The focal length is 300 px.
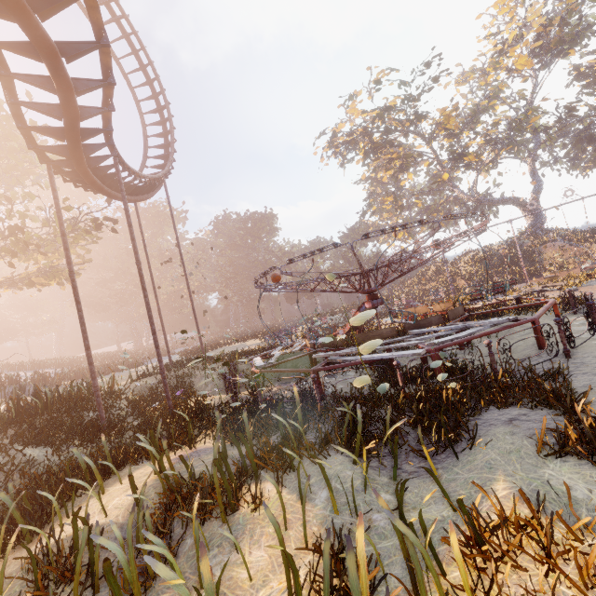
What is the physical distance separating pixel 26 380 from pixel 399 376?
102 feet

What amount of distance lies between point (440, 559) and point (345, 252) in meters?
69.9

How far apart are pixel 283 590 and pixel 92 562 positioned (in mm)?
2425

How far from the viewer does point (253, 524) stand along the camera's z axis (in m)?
3.93

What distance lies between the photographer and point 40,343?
232 ft

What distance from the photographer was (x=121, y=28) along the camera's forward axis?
18.8 meters

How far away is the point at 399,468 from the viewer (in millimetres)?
4898

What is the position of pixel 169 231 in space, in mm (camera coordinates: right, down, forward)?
(-31325, -16171, 72375)

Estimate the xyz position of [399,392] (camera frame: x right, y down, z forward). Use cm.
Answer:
(224, 210, 661)

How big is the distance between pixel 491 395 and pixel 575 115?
1689 inches

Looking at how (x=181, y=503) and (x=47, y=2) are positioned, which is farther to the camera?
(x=47, y=2)

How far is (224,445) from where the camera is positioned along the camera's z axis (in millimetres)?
5977

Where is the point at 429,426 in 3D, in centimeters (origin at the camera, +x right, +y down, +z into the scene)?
(243, 238, 549)

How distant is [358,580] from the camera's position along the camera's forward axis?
6.28 feet

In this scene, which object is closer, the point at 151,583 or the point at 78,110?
the point at 151,583

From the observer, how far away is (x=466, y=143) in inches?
1516

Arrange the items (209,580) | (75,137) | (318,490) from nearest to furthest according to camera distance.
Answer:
(209,580) → (318,490) → (75,137)

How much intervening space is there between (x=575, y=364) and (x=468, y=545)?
6.00 meters

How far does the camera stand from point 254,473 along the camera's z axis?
4703 mm

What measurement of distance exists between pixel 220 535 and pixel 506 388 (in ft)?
18.7

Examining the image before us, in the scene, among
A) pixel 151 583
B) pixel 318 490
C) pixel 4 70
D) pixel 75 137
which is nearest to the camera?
pixel 151 583

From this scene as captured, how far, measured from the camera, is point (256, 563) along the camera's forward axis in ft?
10.9

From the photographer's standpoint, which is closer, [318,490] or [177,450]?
[318,490]
